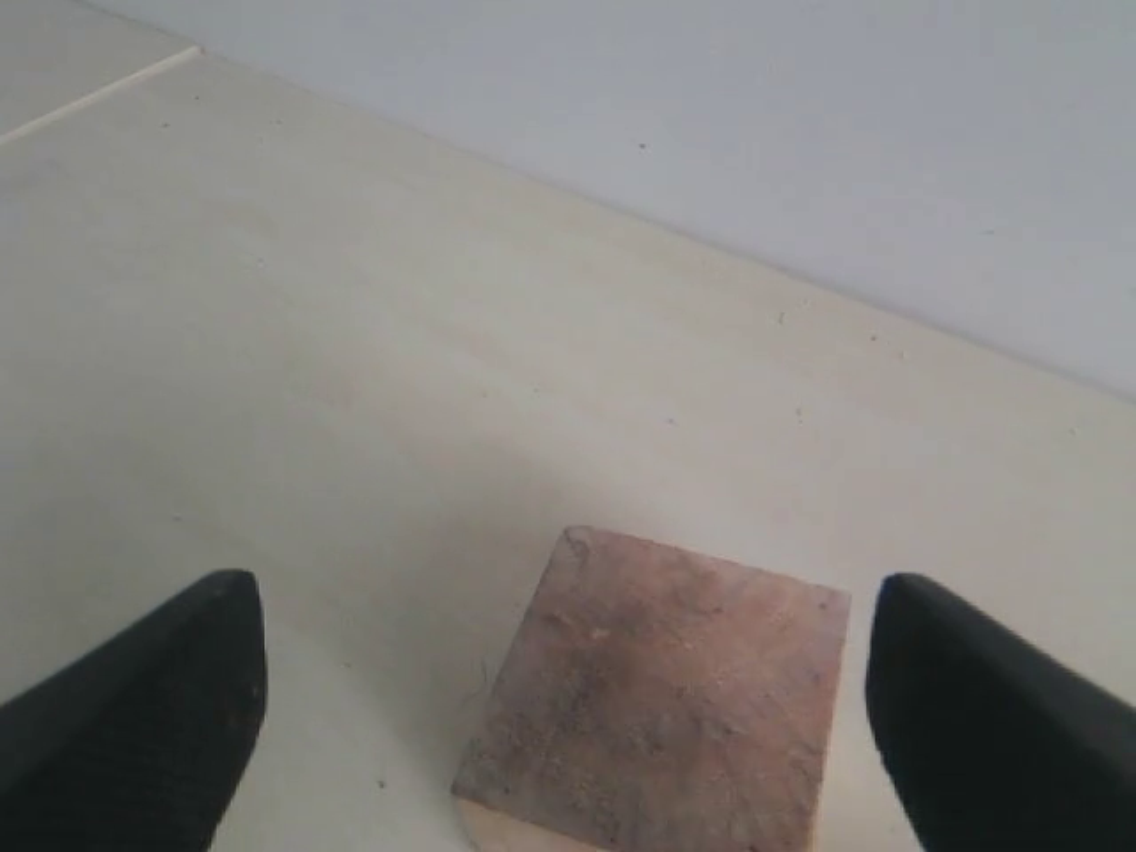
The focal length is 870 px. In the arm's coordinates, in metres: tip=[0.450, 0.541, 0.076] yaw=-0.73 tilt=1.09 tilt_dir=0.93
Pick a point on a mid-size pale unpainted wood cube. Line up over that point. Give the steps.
Mid-size pale unpainted wood cube: pixel (657, 694)
Going straight down, the gripper lands at: (595, 741)
Offset right in the image ≈ 0.011 m
Offset up in the image ≈ 0.009 m
Image right, in the arm's axes = (cos(yaw), sin(yaw)) = (cos(-0.73), sin(-0.73)) = (0.745, -0.667)
Image up, in the arm's axes = (-sin(yaw), cos(yaw)) = (0.667, 0.745)
Move = offset right * image right + offset up * image up = 0.011 * (0.745, -0.667) + 0.009 * (0.667, 0.745) = (0.014, -0.001) m
Target = tip + move = (0.450, 0.541) + (0.014, -0.001) = (0.464, 0.540) m
Length of the move = sqrt(0.014^2 + (-0.001)^2) = 0.014 m
Already lined up (within 0.02 m)? 0.014 < 0.02, so yes
